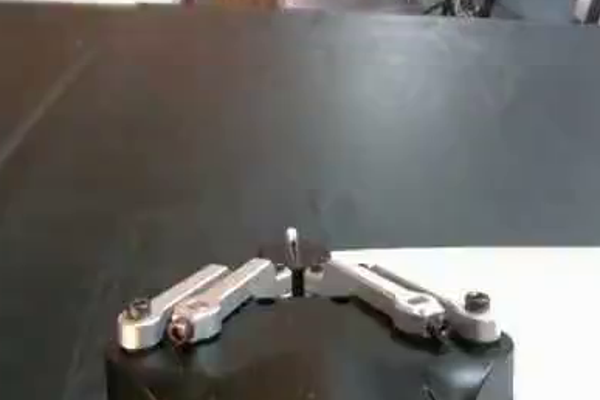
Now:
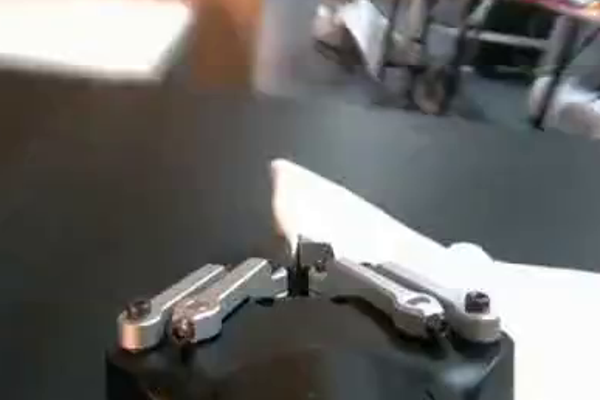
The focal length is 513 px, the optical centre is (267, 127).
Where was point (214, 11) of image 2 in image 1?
out of view
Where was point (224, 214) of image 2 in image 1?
[262, 146]
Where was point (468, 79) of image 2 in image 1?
out of view
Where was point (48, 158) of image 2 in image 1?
[63, 101]
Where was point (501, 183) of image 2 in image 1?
[580, 87]
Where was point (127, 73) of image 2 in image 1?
[143, 2]
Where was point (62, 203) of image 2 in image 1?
[81, 148]
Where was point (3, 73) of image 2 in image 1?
[10, 15]
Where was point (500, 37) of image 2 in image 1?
out of view
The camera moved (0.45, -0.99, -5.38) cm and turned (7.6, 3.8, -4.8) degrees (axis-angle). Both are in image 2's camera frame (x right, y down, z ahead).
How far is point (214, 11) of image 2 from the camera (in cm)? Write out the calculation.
Match in image 1: out of view, so can't triangulate
Depth ≈ 113.3 cm
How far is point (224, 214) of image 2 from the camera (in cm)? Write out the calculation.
Match in image 1: (262, 146)
Lens distortion: small
Corrected for the turn = (262, 146) rotated by (-7.6, -3.8, 4.8) degrees = (223, 213)
Parallax in x = 223 − 224 = -1 px, too small to triangulate
Depth ≈ 38.4 cm
